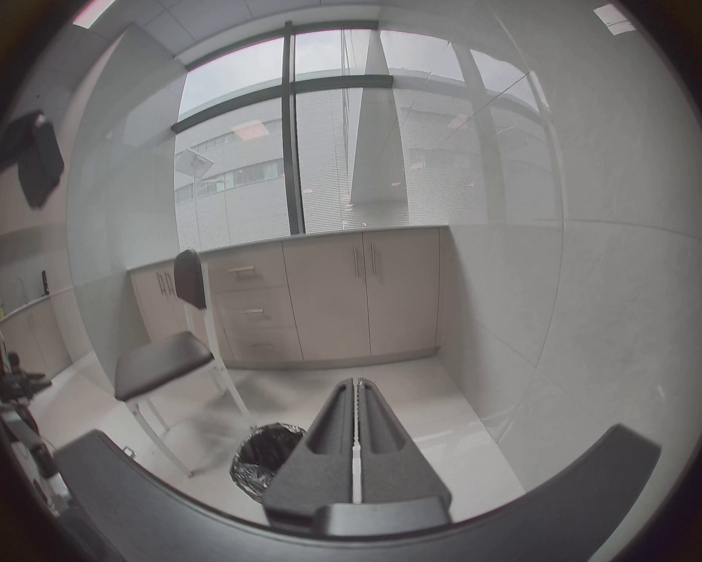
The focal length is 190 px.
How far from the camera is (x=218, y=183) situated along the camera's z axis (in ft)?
4.096

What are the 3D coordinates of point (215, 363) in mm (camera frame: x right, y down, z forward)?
(-491, 294, 561)

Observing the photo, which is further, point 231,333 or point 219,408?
point 231,333

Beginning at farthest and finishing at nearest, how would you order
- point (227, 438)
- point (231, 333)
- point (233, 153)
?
point (233, 153)
point (231, 333)
point (227, 438)

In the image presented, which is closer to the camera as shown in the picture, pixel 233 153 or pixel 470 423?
pixel 470 423

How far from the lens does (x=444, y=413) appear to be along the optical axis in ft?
2.235

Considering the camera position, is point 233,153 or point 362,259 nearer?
point 362,259

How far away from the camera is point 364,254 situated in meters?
0.877

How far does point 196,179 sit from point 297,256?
138.4 centimetres

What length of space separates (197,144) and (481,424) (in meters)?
2.692

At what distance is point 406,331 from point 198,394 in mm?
1286

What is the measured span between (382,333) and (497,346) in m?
0.564

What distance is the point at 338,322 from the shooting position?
3.154ft

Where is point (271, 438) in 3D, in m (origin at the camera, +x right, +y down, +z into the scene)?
(-0.243, 0.480, 0.452)

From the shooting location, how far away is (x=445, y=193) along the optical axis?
0.805m

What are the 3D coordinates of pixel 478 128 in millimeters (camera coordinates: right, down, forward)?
(450, -541, 475)

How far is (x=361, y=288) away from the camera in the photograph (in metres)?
0.918

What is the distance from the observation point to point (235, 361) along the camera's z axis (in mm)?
1077

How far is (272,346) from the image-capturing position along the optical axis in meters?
0.994

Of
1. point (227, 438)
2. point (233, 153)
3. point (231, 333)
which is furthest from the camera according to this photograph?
point (233, 153)

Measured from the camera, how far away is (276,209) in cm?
130.8

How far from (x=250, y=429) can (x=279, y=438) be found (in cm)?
36.8

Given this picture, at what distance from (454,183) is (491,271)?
41.9cm
